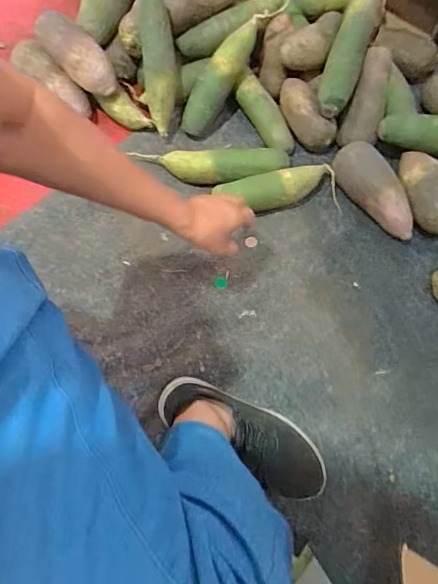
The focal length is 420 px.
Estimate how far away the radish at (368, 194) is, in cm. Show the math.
Endpoints: (338, 150), (412, 235)
Real size ≈ 18.1 cm
Size in pixels = √((412 - 338)² + (235 - 150)²) = 113 px
Distance = focal length · real size / size in pixels = 420 · 18.1 / 113 = 67.3 cm
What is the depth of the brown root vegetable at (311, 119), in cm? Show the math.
Endpoints: (282, 83), (328, 147)
Real size ≈ 13.3 cm
Size in pixels = √((328 - 282)² + (147 - 83)²) = 79 px
Distance = focal length · real size / size in pixels = 420 · 13.3 / 79 = 70.7 cm
